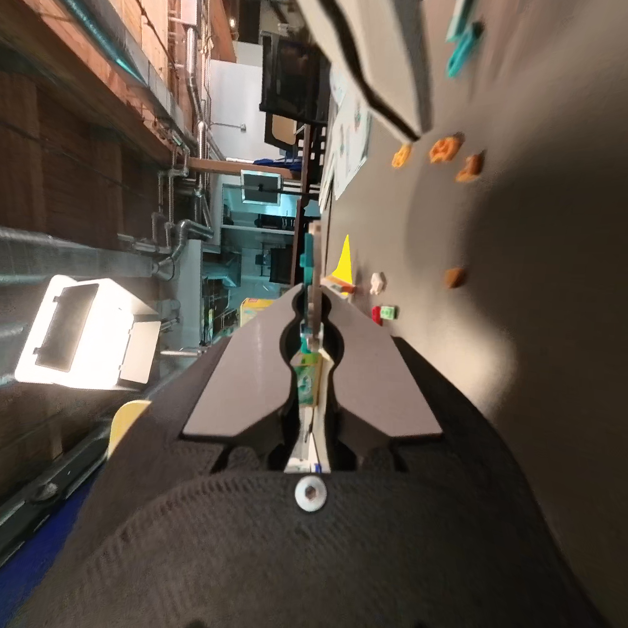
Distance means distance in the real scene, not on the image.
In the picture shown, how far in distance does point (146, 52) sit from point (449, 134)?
5.983 metres

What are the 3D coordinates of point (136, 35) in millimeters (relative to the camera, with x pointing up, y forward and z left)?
(3880, 3671, 2477)

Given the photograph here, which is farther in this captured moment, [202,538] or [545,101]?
[545,101]

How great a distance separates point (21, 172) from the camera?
2440mm

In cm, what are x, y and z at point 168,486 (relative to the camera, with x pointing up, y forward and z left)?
(-3.6, 5.5, 3.0)

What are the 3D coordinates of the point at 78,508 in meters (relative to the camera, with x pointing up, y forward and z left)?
(-1.032, 1.396, 1.249)

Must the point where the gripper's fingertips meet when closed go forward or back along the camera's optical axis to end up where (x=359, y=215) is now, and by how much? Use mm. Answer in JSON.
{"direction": "forward", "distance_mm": 125}

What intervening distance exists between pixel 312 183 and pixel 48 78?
9.245 ft

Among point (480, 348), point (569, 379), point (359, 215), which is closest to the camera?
point (569, 379)

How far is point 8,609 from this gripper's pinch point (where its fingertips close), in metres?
1.829

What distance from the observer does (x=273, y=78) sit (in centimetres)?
173.3

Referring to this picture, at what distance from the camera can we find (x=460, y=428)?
0.216 ft

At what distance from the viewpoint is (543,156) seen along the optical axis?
0.075 metres

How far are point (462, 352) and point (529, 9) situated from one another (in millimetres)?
112

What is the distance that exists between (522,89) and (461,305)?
0.071m

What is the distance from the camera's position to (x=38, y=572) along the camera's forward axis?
1.122m

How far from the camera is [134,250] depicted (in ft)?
12.631

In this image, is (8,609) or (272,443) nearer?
(272,443)

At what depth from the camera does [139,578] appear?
4.0cm

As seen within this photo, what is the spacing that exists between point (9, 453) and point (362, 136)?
146.66 inches

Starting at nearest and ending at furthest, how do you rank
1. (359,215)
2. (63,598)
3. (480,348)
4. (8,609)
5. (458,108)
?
(63,598) → (480,348) → (458,108) → (359,215) → (8,609)

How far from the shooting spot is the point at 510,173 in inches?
3.36

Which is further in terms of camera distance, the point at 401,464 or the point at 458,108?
the point at 458,108

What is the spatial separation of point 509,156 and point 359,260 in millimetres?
179

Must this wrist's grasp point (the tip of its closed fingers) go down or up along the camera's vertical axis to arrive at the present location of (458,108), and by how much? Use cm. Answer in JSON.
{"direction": "up", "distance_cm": 7.5}

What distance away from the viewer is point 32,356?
1.568 feet

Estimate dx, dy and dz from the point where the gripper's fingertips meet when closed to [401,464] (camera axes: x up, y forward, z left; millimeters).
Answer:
(-49, -92, -20)
